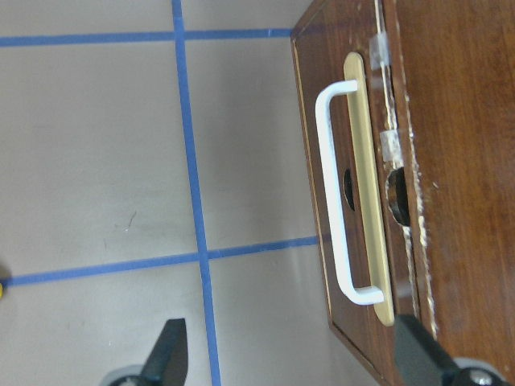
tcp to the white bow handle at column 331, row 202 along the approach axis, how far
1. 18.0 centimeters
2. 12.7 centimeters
2. 12.7 centimeters
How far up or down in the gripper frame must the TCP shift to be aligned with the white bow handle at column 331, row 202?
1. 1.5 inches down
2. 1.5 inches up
2. 1.5 inches up
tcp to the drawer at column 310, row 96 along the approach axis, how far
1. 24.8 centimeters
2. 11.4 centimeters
1. 24.8 centimeters
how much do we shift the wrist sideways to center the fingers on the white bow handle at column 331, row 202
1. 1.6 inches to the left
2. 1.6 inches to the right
2. 1.6 inches to the right
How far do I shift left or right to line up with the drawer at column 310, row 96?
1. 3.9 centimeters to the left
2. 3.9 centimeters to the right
2. 3.9 centimeters to the right
